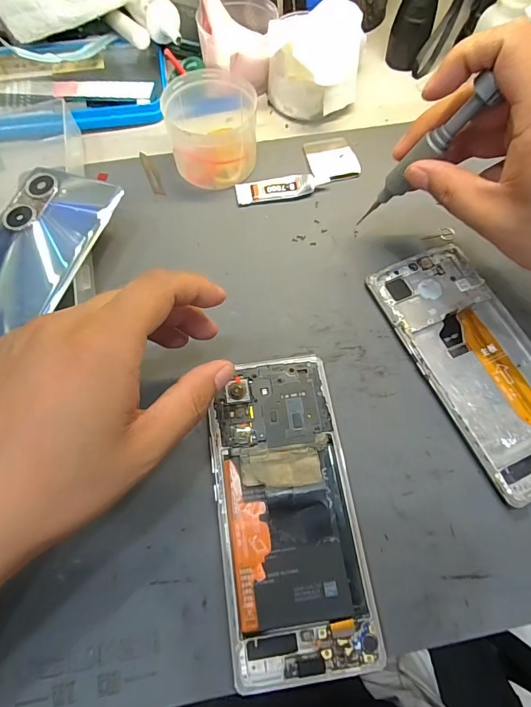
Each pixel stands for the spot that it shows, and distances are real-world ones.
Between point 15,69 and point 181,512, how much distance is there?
411mm

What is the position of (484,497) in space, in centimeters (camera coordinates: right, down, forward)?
(12.1, 8.0, 21.8)

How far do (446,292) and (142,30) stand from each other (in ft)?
1.060

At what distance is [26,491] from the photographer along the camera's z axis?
12.1 centimetres

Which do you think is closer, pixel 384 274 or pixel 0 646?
pixel 0 646

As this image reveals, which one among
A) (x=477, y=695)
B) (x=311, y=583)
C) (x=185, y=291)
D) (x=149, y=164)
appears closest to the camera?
(x=185, y=291)

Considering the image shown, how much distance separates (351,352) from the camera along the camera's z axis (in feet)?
0.820

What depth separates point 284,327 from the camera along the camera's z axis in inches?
10.08

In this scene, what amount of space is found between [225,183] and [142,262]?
0.293 ft

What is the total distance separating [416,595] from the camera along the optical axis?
0.200m

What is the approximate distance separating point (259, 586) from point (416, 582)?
0.081 meters

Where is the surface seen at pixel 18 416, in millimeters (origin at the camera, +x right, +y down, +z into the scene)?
(-79, 20, 125)

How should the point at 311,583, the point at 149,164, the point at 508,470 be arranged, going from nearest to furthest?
the point at 311,583 → the point at 508,470 → the point at 149,164

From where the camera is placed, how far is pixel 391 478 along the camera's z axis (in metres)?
0.221

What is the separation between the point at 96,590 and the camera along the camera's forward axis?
0.648 ft

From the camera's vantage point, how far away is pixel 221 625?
0.192m

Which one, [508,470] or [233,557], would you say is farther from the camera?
[508,470]

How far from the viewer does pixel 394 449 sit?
0.750ft

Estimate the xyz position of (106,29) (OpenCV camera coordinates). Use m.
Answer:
(-0.144, -0.294, 0.355)

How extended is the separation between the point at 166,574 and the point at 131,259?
19.7cm

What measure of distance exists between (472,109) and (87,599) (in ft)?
1.019

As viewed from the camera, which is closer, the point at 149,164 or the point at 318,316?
the point at 318,316

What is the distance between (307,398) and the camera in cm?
23.0
